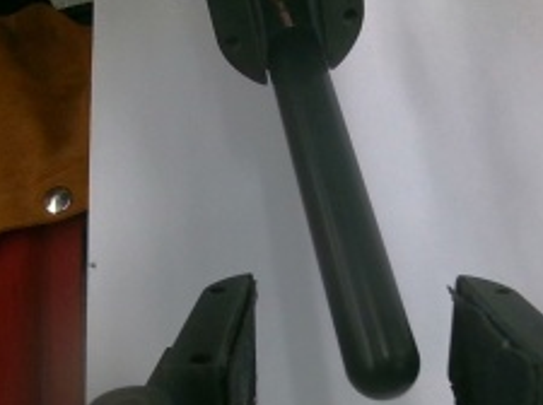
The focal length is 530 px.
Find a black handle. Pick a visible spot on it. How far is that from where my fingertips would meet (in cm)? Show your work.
Where the fingertips would meet: at (349, 322), depth ≈ 11.2 cm
Black handle: at (368, 312), depth ≈ 8.1 cm
Forward = object depth − fingertip depth = 8.1 − 11.2 = -3.1 cm
Right of the fingertips ≈ 0.0 cm
Down from the fingertips ≈ -0.4 cm
Total distance = √(forward² + right² + down²) = √((-3.1)² + 0.0² + (-0.4)²) = 3.1 cm
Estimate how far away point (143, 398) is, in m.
0.070
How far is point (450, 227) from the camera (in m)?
0.171
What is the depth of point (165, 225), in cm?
18.7
